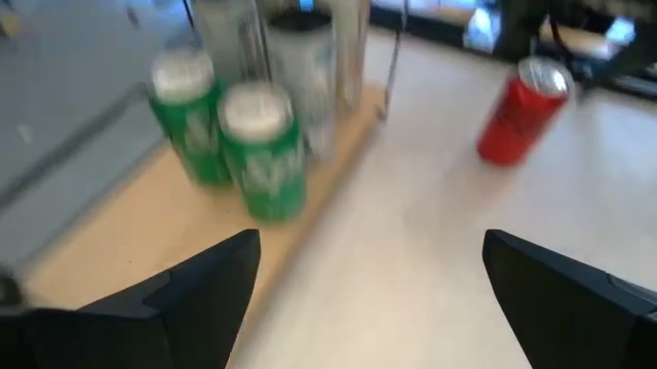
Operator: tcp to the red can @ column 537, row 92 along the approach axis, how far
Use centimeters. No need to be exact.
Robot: approx. 26cm
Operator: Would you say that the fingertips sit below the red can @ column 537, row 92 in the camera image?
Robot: yes
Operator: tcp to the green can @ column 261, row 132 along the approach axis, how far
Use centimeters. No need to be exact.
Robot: approx. 14cm
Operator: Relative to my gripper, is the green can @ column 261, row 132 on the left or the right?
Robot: left
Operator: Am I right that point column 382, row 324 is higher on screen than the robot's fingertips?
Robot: no
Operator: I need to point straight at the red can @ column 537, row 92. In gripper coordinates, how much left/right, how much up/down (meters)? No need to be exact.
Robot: right: 0.20m, up: 0.03m
